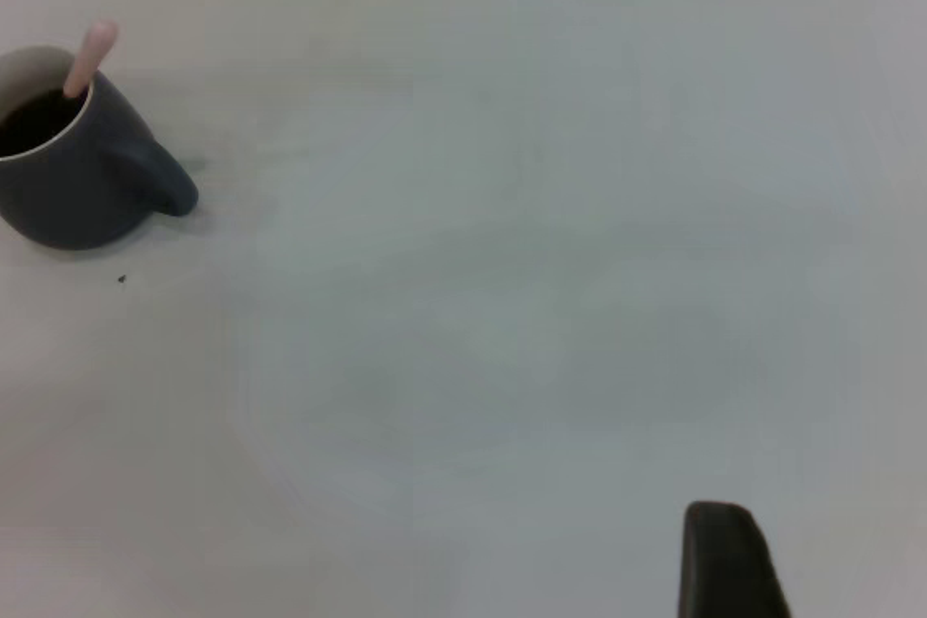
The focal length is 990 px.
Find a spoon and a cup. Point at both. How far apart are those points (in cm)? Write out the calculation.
Spoon: pixel (100, 39), depth ~ 51.6 cm
Cup: pixel (85, 171), depth ~ 52.8 cm
Offset in the image plane ~ 6.8 cm
Depth offset = 52.8 - 51.6 = 1.2 cm
Distance = sqrt(offset in the image plane**2 + depth offset**2) = sqrt(6.8**2 + 1.2**2) = 6.9 cm
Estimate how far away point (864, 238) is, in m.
0.544
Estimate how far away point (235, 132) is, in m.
0.610
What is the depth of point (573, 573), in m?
0.465
